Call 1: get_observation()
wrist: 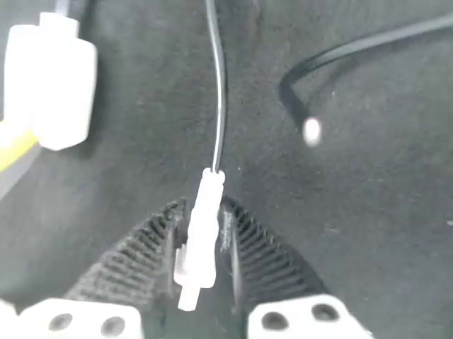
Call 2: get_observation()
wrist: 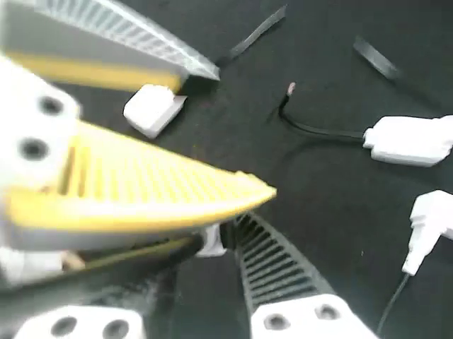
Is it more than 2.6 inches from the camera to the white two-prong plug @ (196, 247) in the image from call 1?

Yep

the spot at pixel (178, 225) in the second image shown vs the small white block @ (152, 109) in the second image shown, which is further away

The small white block @ (152, 109) in the second image shown

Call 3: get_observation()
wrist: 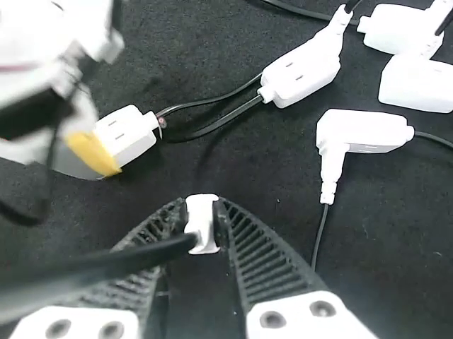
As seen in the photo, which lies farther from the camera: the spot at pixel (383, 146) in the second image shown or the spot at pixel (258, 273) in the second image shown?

The spot at pixel (383, 146) in the second image shown

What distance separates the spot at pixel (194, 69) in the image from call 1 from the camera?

5.7 inches

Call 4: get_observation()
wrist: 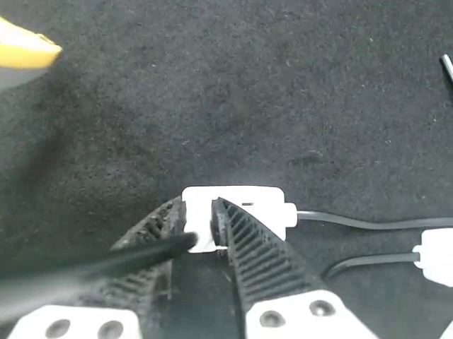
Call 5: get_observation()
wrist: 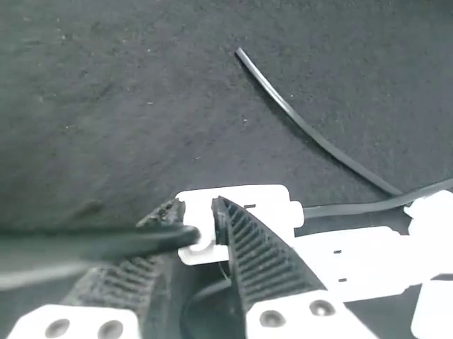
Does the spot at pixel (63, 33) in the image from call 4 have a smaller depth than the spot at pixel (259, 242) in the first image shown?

Nope

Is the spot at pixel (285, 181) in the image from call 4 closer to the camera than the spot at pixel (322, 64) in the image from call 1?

Nope

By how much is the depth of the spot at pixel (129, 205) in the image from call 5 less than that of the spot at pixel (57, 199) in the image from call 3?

2.7 inches

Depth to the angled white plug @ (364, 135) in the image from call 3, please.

7.6 inches

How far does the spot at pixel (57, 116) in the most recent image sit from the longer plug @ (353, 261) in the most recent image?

5.7 inches

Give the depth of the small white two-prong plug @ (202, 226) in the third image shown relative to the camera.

5.0 inches

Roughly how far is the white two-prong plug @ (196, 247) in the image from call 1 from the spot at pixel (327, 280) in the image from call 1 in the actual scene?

3.4 inches

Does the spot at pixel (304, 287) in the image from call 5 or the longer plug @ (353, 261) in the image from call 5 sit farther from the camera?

The longer plug @ (353, 261) in the image from call 5

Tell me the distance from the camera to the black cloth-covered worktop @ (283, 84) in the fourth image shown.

7.2 inches

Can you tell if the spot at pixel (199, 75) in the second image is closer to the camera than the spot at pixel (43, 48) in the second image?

Nope

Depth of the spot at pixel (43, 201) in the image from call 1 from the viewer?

6.8 inches

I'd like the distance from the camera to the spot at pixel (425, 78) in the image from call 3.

8.2 inches

